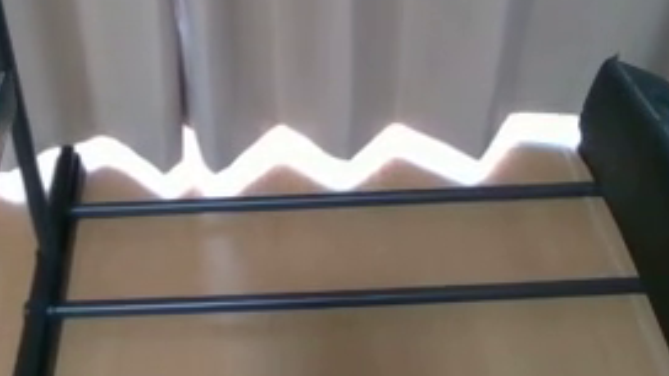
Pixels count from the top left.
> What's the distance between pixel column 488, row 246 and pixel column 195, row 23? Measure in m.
approx. 0.469 meters
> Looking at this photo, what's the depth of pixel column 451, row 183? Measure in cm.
approx. 115.8 centimeters
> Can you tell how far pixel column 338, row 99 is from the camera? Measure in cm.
approx. 108.3 centimeters
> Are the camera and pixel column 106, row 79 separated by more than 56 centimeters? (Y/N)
Y
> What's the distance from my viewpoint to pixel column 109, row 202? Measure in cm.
approx. 108.0 centimeters
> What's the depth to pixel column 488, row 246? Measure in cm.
approx. 107.8 centimeters
